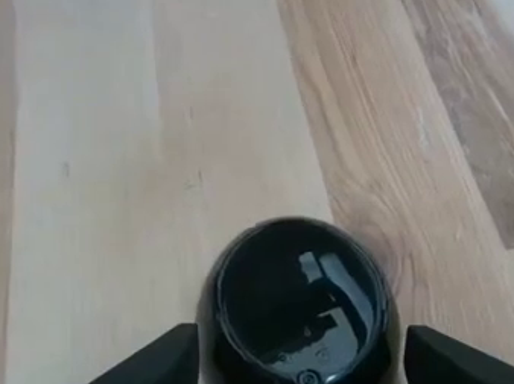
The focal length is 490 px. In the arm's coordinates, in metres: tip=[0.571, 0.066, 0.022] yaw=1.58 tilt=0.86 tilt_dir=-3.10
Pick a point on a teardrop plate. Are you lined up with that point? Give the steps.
Teardrop plate: pixel (298, 313)
Spot straight below the gripper: (304, 342)
Gap right in the image ≈ -0.001 m
Gap up in the image ≈ 0.004 m
Image right, in the arm's axes = (cos(yaw), sin(yaw)) = (cos(1.58), sin(1.58)) = (-0.009, 1.000)
Image up, in the arm's axes = (-sin(yaw), cos(yaw)) = (-1.000, -0.009)
Move = gap right × image right + gap up × image up = -0.001 × (-0.009, 1.000) + 0.004 × (-1.000, -0.009) = (-0.004, -0.001) m
Goal = tip + move = (0.571, 0.066) + (-0.004, -0.001) = (0.567, 0.065) m
Distance to move = √((-0.004)² + (-0.001)²) = 0.004 m
Lined up (within 0.02 m)? 0.004 < 0.02, so yes
